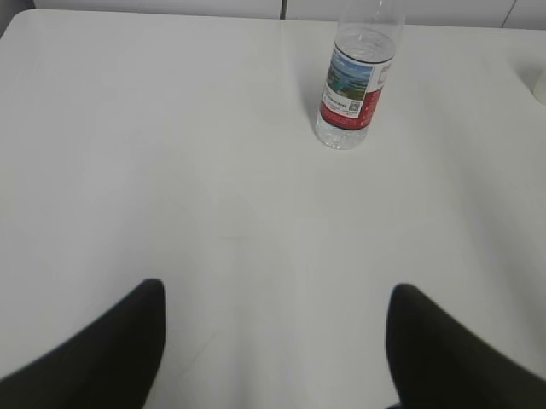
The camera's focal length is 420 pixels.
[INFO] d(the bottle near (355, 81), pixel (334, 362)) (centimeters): 26.0
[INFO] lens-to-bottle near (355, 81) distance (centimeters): 41.6
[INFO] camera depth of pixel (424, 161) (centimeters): 48.6
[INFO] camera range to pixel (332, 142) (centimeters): 48.1
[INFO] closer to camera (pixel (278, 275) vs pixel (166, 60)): pixel (278, 275)
